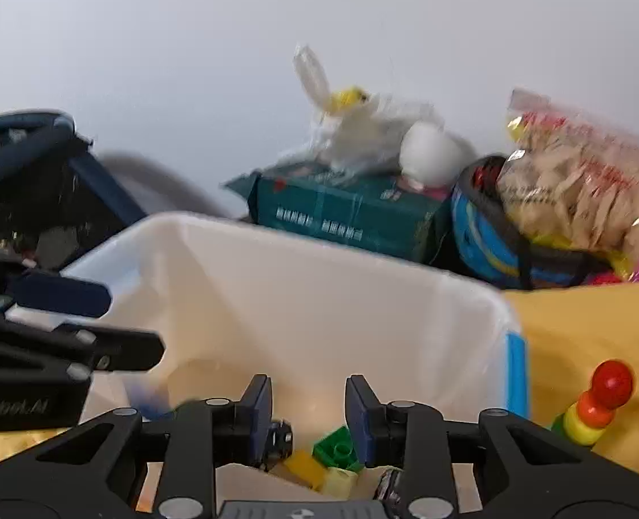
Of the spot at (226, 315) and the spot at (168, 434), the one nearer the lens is the spot at (168, 434).
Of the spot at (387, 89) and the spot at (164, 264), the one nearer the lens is the spot at (164, 264).
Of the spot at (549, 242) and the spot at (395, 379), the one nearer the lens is the spot at (395, 379).
